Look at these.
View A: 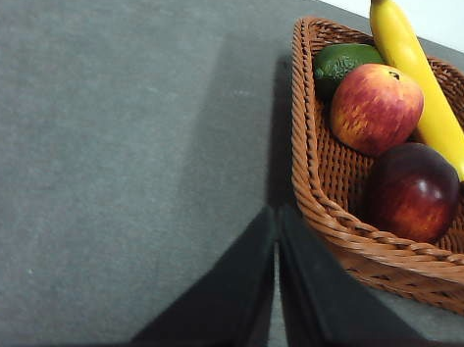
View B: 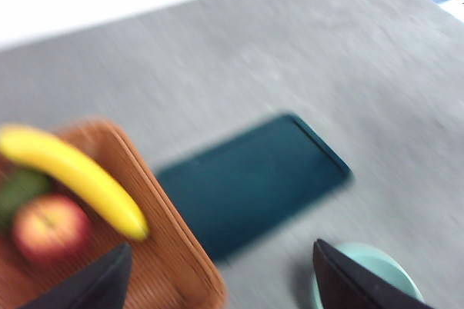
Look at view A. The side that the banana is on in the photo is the right.
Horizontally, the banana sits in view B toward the left.
